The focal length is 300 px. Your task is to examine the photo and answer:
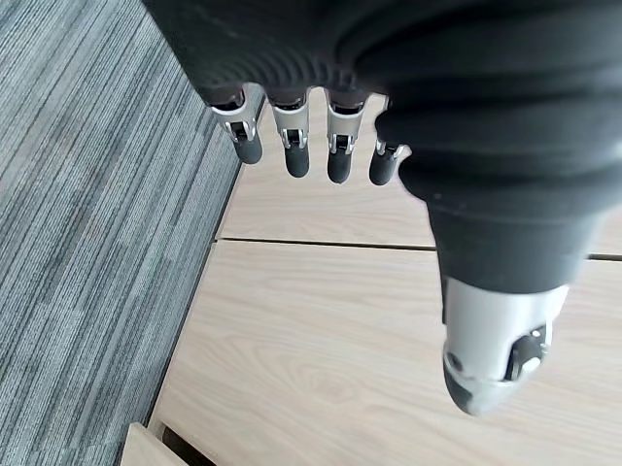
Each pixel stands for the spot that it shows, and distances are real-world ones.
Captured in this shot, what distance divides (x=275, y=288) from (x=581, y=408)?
480 mm

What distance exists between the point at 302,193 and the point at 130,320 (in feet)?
1.513

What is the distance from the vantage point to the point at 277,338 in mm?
571

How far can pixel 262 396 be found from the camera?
0.545 m

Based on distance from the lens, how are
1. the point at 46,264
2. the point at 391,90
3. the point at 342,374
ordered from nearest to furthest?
the point at 391,90, the point at 342,374, the point at 46,264

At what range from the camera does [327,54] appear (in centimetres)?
6.8

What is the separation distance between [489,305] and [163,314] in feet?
2.514

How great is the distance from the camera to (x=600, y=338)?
0.333 meters

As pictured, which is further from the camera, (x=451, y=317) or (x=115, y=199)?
(x=115, y=199)

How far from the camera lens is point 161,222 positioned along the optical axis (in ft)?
2.281

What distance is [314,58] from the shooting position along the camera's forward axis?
70mm

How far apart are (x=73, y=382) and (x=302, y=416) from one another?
45.0 centimetres

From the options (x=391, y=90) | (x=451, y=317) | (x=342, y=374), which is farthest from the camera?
(x=342, y=374)

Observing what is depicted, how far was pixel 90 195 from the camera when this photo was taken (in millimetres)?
588

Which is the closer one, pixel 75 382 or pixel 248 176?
pixel 75 382

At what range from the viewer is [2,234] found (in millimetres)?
492

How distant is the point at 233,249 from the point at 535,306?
708mm

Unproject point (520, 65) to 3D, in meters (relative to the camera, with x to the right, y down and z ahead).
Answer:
(0.031, -0.028, 0.046)

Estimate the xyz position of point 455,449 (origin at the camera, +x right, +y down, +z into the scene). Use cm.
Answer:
(16.7, 24.3, 37.0)

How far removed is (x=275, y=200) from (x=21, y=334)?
51.9cm

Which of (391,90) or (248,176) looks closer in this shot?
(391,90)

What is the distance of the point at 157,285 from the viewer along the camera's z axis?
69.8 cm

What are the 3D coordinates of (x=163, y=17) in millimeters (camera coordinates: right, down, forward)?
(-35, -53, 70)
